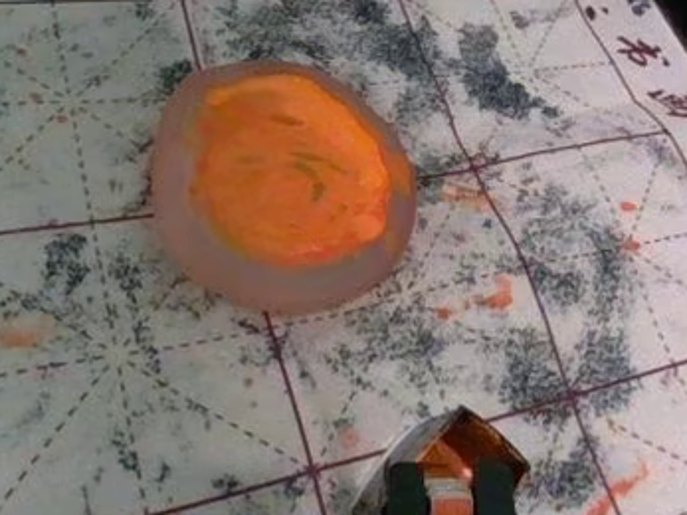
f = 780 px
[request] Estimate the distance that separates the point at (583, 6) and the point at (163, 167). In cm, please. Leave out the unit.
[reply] 23.6
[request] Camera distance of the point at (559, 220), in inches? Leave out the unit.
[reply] 12.1
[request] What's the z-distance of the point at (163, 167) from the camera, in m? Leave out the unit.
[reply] 0.269
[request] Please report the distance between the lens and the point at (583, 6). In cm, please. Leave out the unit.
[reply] 38.4
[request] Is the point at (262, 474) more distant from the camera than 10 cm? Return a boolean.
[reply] True
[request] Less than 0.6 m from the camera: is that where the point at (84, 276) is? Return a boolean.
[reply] True
